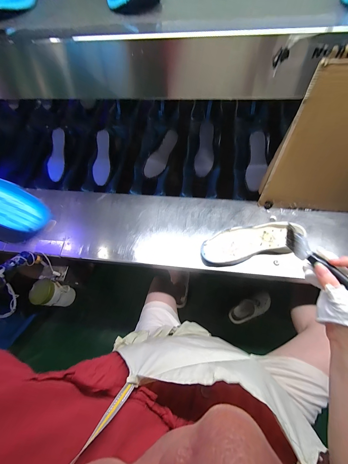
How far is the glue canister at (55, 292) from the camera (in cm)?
67.4
